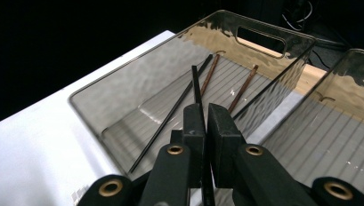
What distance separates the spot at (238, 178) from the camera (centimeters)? 6.8
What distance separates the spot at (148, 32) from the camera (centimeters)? 60.9
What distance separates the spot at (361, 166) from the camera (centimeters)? 19.6
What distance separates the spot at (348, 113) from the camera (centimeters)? 23.9
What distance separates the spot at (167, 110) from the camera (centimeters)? 28.1
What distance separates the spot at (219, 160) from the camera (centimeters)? 7.4
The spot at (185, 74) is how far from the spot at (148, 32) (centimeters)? 35.1
